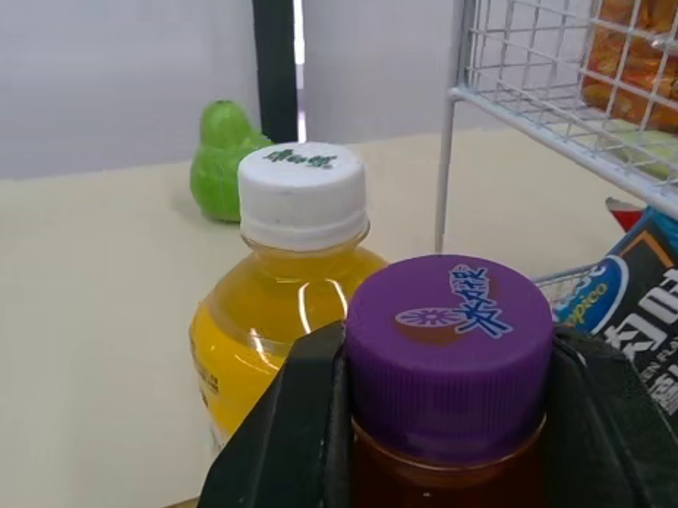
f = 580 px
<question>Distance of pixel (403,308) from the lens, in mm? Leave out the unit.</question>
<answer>83</answer>
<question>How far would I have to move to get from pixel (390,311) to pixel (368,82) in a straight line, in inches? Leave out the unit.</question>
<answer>26</answer>
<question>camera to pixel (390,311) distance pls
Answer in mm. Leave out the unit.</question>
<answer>83</answer>
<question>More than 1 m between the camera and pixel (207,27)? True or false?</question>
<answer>False</answer>
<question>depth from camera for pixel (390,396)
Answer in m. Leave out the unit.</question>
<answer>0.07</answer>
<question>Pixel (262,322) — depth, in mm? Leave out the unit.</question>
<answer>138</answer>
